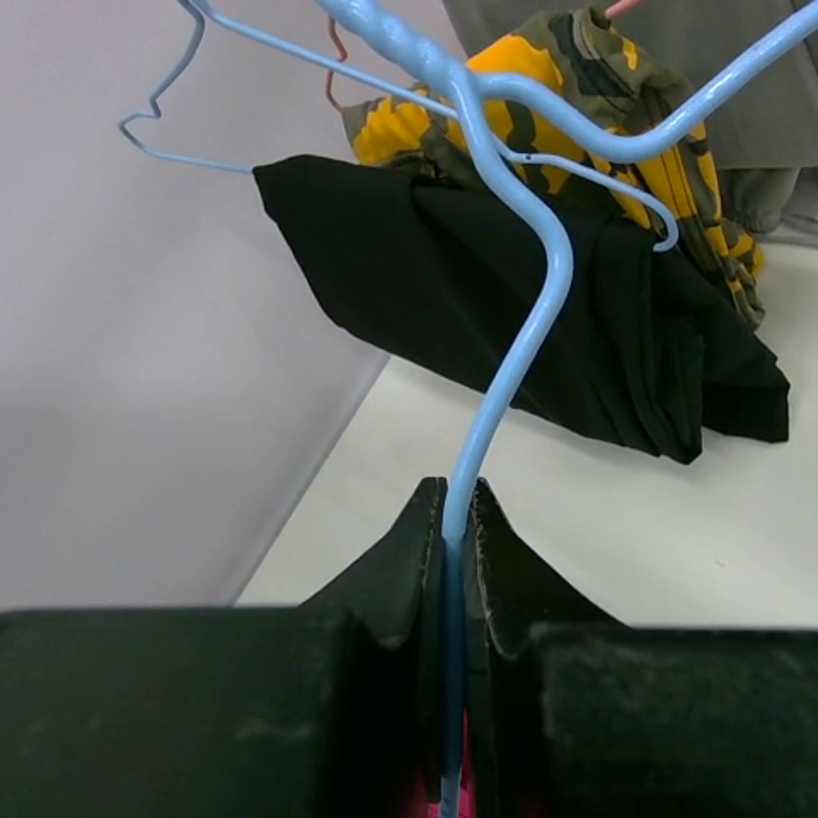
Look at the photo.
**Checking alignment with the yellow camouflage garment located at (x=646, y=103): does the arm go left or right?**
right

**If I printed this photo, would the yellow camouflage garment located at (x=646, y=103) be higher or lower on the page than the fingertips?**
higher

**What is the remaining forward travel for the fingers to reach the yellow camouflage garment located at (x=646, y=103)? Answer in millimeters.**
212 millimeters

